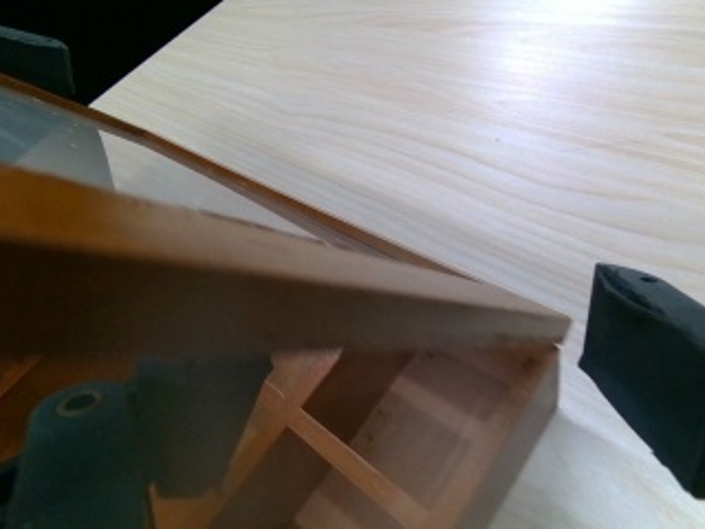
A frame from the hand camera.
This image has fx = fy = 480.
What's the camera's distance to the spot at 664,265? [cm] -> 20.4cm
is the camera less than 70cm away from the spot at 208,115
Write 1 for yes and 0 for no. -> 1
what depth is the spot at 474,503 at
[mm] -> 164mm
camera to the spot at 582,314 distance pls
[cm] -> 20.4cm
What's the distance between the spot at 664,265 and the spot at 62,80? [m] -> 0.307m
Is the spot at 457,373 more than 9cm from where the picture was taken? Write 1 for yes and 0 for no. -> 1
